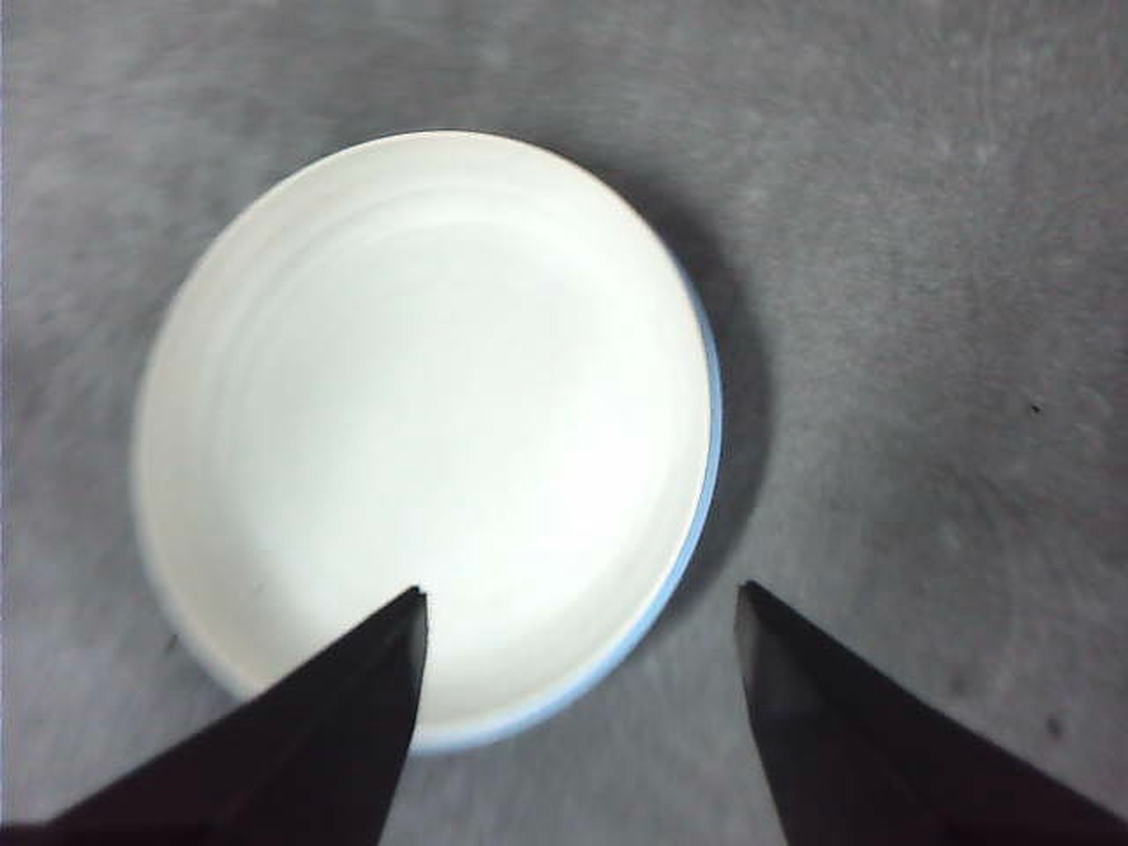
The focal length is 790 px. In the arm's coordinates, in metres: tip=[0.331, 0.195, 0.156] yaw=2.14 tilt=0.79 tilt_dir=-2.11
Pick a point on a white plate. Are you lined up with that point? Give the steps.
White plate: at (432, 374)
Where the gripper would land if it went straight down: (753, 647)
Offset right in the image ≈ -0.105 m
Offset up in the image ≈ 0.093 m
Image right, in the arm's axes = (cos(yaw), sin(yaw)) = (cos(2.14), sin(2.14)) = (-0.539, 0.842)
Image up, in the arm's axes = (-sin(yaw), cos(yaw)) = (-0.842, -0.539)
Move = offset right × image right + offset up × image up = -0.105 × (-0.539, 0.842) + 0.093 × (-0.842, -0.539) = (-0.022, -0.139) m
Goal = tip + move = (0.331, 0.195) + (-0.022, -0.139) = (0.309, 0.056) m
Length of the move = √((-0.022)² + (-0.139)²) = 0.141 m
Lined up (within 0.02 m)? 0.141 ≥ 0.02, so no
